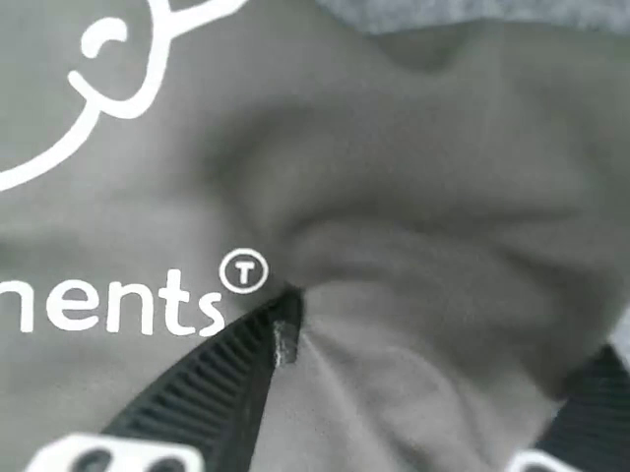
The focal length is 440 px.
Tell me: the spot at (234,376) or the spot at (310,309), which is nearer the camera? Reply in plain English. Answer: The spot at (234,376) is the nearer one.
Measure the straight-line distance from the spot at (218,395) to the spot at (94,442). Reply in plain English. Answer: 25 millimetres or so.
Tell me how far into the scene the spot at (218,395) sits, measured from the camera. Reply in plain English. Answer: It's roughly 94 millimetres from the lens.
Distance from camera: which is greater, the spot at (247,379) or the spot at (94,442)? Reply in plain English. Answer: Farther: the spot at (247,379)
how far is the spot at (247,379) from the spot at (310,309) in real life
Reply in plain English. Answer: Around 34 millimetres.
